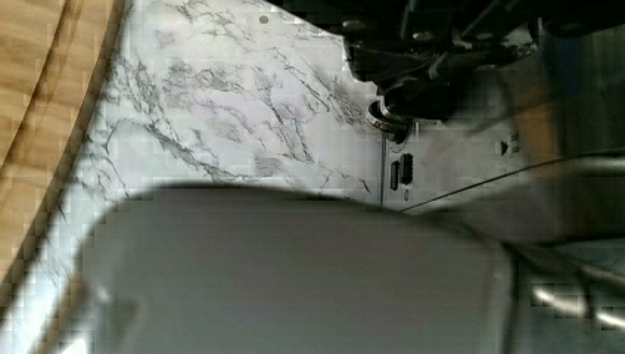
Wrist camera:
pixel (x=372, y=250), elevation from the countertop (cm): 21.4
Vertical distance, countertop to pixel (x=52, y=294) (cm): 0.0
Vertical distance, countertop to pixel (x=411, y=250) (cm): 21.2
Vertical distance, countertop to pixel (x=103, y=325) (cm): 22.2
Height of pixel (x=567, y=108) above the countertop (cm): 16.2
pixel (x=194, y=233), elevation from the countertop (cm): 22.1
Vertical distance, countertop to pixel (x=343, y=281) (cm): 21.6
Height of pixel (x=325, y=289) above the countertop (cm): 21.7
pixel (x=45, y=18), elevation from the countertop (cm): 1.8
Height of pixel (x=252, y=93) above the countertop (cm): 0.0
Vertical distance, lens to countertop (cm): 27.5
